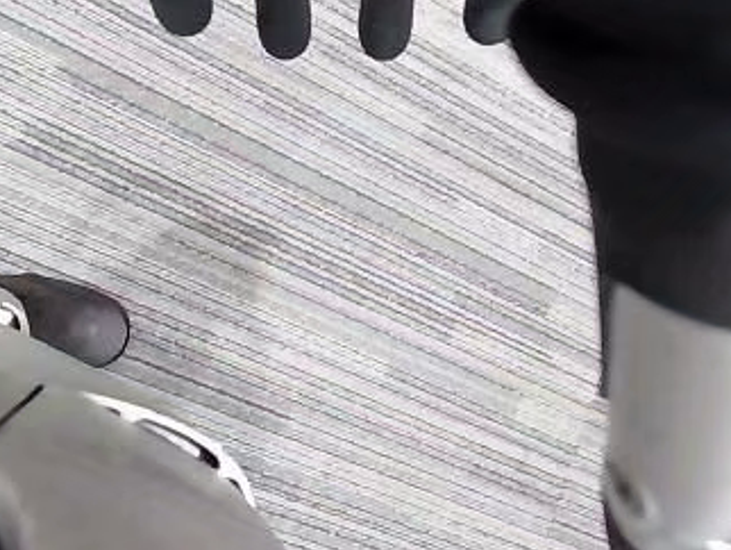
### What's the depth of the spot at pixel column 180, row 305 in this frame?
Approximately 21.7 in.

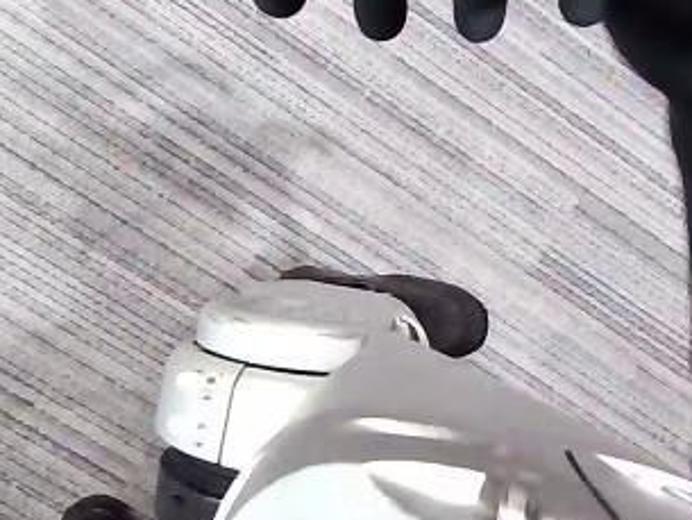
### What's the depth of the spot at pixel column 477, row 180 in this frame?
Approximately 22.5 in.

